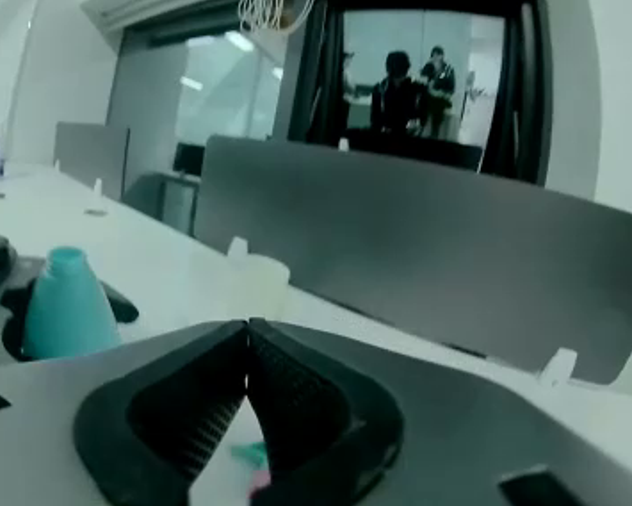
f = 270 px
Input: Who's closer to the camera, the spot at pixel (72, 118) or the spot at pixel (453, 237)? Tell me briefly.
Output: The spot at pixel (453, 237).
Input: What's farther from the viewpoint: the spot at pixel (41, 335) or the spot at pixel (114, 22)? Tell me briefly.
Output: I'd go with the spot at pixel (114, 22).
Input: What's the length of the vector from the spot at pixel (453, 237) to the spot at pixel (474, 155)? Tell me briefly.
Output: Somewhere around 76.0 cm.
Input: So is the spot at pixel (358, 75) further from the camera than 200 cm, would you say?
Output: No
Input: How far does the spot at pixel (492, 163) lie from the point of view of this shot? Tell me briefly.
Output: It's about 88.3 cm away.
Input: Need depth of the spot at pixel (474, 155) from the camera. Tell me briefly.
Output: It's about 92.6 cm away.
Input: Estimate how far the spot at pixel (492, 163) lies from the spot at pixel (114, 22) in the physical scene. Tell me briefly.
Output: About 201.7 cm apart.
